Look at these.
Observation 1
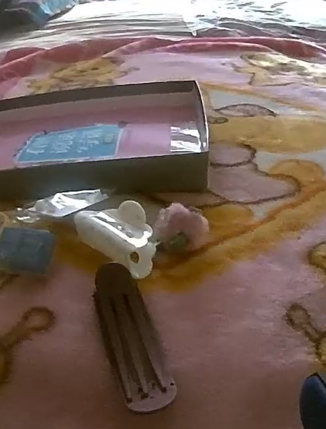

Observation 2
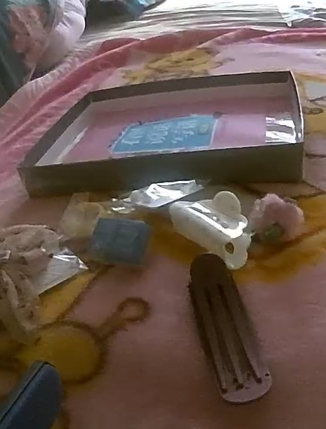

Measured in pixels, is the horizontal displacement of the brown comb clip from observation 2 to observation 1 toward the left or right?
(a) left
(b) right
a

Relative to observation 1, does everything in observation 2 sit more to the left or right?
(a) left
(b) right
b

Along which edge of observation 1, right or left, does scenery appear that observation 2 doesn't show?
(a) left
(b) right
b

